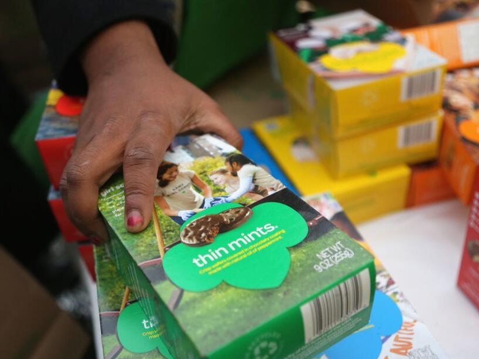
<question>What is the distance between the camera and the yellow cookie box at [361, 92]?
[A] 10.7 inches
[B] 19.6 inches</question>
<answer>[B] 19.6 inches</answer>
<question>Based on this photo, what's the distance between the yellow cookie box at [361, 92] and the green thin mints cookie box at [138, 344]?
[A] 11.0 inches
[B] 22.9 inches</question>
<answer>[A] 11.0 inches</answer>
